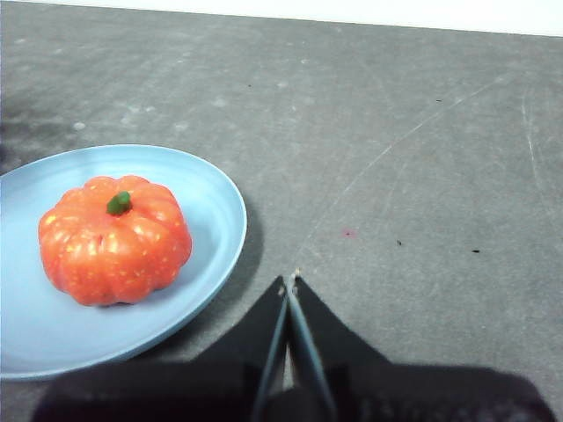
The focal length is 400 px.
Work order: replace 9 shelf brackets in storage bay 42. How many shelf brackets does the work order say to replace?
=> 9 shelf brackets
Measured from the camera, is the spot at (241,344) farther than the pumpkin @ (114,240)?
=> No.
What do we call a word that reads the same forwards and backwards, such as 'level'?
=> It is called a palindrome.
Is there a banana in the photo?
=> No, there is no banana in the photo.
What's the extra depth of the spot at (444,128) beyond the spot at (406,323) (m)?
=> 0.174 metres.
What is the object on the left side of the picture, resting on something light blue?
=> It is a small orange pumpkin, which looks like a decorative one.
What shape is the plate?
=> The plate is round.
